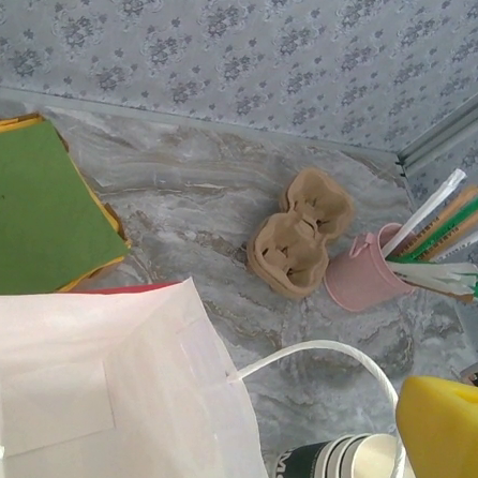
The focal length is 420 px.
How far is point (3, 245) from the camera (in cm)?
42.2
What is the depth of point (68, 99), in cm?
61.2
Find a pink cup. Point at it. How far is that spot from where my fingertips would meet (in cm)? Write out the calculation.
Where the fingertips would meet: pixel (184, 403), depth ≈ 9.3 cm
Pink cup: pixel (360, 281), depth ≈ 58.3 cm
Forward = object depth - fingertip depth = 58.3 - 9.3 = 49.0 cm
Right of the fingertips ≈ 25.1 cm
Down from the fingertips ≈ 1.6 cm
Straight-line distance = sqrt(forward^2 + right^2 + down^2) = sqrt(49.0^2 + 25.1^2 + 1.6^2) = 55.1 cm
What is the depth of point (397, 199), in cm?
80.1
